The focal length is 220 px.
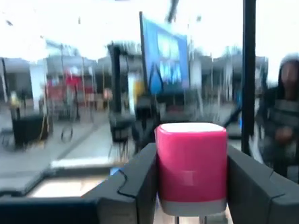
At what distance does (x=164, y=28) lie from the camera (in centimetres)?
125.2

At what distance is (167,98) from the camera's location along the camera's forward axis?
4.331 feet

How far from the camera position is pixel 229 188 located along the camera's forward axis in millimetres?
86

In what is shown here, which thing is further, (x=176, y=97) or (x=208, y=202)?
(x=176, y=97)

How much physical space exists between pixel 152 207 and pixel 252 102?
2.429 ft

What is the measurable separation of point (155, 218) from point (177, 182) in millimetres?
484

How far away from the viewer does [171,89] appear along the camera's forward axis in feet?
4.357

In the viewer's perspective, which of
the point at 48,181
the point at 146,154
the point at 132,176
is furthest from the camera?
the point at 48,181

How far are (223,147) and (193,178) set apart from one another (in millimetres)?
17

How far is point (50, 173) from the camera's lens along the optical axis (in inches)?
31.52

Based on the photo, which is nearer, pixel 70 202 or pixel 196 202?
pixel 70 202

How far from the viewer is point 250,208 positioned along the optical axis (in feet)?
0.225

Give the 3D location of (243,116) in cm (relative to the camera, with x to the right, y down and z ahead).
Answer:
(33.8, 1.4, 75.0)

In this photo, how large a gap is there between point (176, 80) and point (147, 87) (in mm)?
375

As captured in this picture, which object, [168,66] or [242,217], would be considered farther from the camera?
[168,66]

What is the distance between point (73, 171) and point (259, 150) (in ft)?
2.235

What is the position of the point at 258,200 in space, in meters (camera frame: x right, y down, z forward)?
(0.033, 0.027, 0.064)

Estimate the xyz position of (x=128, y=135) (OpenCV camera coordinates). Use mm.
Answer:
(-62, 70, 659)

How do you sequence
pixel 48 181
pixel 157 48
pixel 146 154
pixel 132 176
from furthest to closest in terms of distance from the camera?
pixel 157 48 > pixel 48 181 > pixel 146 154 > pixel 132 176

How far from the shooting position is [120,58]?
1.170m

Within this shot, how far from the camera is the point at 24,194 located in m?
0.663

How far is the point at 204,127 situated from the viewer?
0.307 feet

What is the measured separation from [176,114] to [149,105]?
2.012 feet
